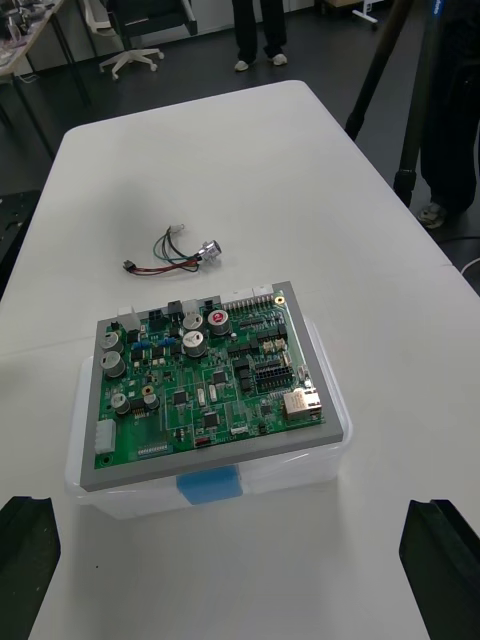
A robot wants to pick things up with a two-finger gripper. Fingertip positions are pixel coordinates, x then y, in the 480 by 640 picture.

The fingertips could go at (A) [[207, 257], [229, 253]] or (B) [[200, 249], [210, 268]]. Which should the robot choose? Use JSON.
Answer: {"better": "B", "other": "finger_hits_object"}

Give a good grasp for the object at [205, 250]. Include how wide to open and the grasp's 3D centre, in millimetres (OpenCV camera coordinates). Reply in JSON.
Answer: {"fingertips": [[192, 251], [210, 268]], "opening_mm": 58, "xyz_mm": [-54, -100, 642]}

